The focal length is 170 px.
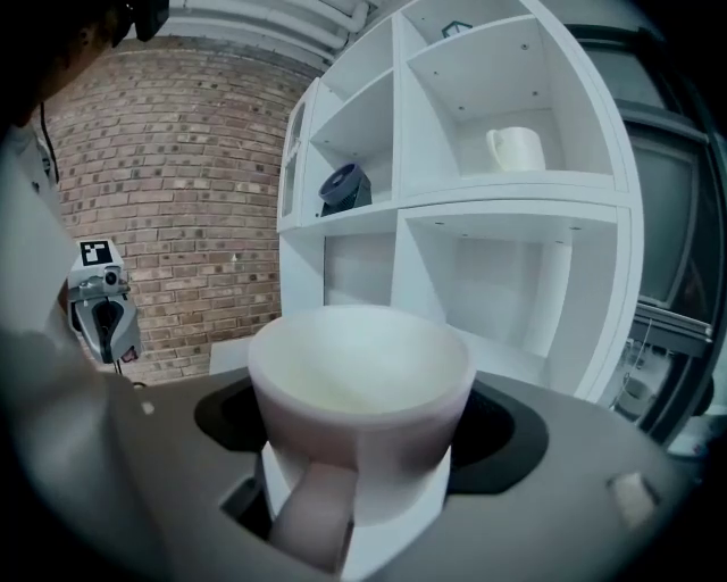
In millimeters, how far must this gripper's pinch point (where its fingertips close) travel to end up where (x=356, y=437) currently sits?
66

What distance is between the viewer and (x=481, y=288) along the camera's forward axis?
43.0 centimetres

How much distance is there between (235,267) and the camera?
75.9cm

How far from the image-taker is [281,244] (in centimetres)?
76.9

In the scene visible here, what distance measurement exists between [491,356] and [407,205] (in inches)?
16.63

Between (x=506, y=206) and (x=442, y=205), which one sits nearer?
(x=506, y=206)

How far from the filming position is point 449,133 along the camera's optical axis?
1.024 ft

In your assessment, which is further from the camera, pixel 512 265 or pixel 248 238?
pixel 248 238

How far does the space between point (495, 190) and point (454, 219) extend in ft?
0.252

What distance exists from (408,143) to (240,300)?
98.2 centimetres

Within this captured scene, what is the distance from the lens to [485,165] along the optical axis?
1.063 feet

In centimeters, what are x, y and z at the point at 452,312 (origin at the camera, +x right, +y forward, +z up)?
(26.3, 47.8, -7.9)

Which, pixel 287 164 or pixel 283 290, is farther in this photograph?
pixel 283 290

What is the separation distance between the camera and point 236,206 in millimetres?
698

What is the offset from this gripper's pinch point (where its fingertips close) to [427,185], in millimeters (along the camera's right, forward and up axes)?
(96, 108, 193)

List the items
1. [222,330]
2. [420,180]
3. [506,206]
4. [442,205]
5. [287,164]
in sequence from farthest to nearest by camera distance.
1. [222,330]
2. [287,164]
3. [420,180]
4. [442,205]
5. [506,206]

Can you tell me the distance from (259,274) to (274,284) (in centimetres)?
10.2

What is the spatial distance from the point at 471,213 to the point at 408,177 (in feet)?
0.389

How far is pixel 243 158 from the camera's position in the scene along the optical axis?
651 mm

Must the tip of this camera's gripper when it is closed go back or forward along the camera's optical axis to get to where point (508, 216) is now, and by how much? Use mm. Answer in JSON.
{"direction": "forward", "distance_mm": 54}

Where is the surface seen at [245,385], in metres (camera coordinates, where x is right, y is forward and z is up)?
(-0.046, 0.053, -0.039)

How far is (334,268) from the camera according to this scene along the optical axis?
0.899 m

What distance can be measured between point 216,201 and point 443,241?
0.979m

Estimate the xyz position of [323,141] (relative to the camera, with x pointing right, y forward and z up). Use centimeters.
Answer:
(-14.7, 49.7, 51.2)

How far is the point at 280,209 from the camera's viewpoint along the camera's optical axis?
710 millimetres

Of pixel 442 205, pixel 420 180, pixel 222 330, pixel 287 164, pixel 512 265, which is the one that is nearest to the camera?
pixel 442 205

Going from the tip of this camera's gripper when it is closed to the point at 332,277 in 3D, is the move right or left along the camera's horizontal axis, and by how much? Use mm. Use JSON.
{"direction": "left", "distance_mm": 169}
